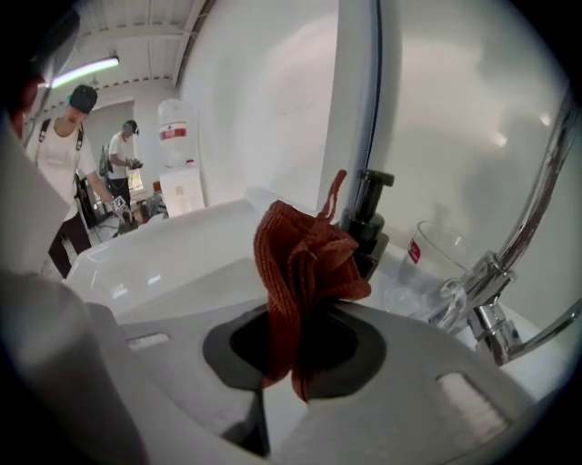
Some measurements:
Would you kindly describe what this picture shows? A gripper holds a rust-red cloth over a white sink with a dark pump bottle, a clear cup and a faucet nearby, while two people in caps and a water dispenser appear in the background.
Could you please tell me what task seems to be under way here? The gripper seems to be handling a cloth at a sink, perhaps to wipe or clean it.
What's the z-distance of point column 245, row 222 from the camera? 13.4 inches
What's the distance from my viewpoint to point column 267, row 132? 11.6 inches
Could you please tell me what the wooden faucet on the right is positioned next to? The faucet is actually shiny, chrome-looking metal rather than wood, and it is next to a clear cup.
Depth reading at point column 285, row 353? 2.9 inches
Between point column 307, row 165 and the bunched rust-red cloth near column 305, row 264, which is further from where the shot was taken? point column 307, row 165
